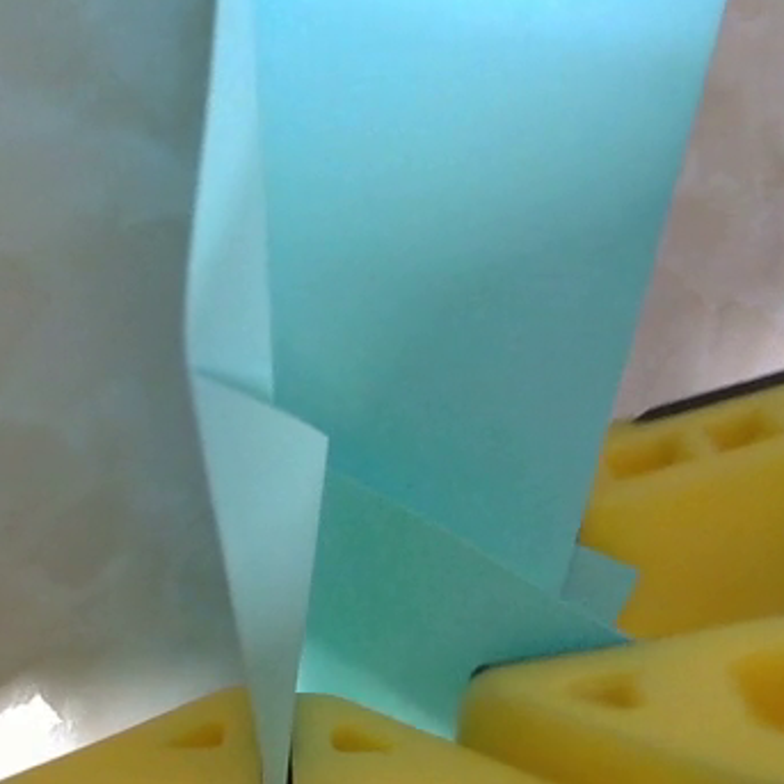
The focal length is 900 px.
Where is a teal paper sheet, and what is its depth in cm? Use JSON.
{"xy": [462, 51], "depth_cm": 8.9}
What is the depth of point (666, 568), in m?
0.11
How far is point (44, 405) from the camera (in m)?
0.10
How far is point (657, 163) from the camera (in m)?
0.09
